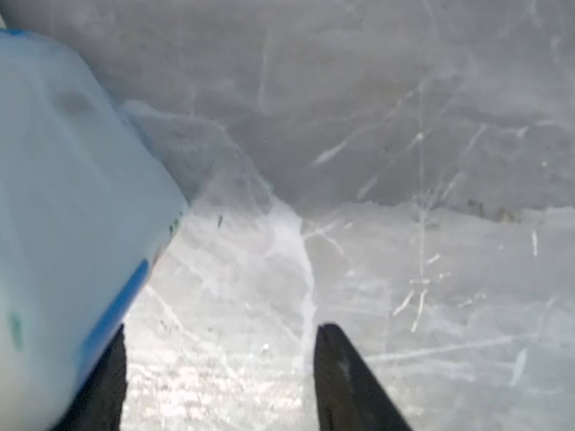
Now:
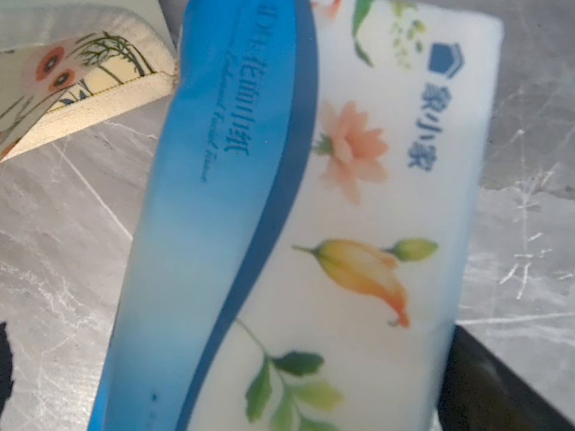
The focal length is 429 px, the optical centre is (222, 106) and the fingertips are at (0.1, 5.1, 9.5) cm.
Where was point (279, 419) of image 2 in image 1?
out of view
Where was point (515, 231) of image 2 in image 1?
[411, 253]
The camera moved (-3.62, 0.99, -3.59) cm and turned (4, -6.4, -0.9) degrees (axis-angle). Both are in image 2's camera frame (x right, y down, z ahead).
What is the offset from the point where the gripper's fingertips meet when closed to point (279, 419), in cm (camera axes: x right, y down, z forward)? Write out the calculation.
Same point in image 1: out of view, so can't triangulate
Estimated depth ≈ 8.1 cm
Right of the camera ≈ 1.1 cm
Down from the camera ≈ 5.5 cm
From the fingertips = (right, down, depth) - fingertips = (1.1, 5.5, 8.1) - (0.1, 5.1, 9.5) = (1.0, 0.4, -1.4) cm
Would the fingertips close on that exact spot? yes
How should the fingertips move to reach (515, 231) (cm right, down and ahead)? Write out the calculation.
Same point in image 1: (411, 253)
Lens distortion: small
Corrected for the turn = (411, 253) rotated by (-4, 6.4, 0.9) degrees = (475, 301)
Shift in y = 301 - 231 = 70 px
Pixels from centre = 301 - 106 = 195 px
Depth = (focal length × move down - pixels from centre × move ahead) / shift = (429 × 0.99 - 195 × (-3.59)) / 70 = (424.71 - (-700.05)) / 70 = 1124.76 / 70 = 16.1 cm
Right of the camera ≈ 11.1 cm
Down from the camera ≈ 4.3 cm
From the fingertips = (right, down, depth) - fingertips = (11.1, 4.3, 16.1) - (0.1, 5.1, 9.5) = (11.0, -0.8, 6.6) cm
Would the fingertips close on that exact spot? no
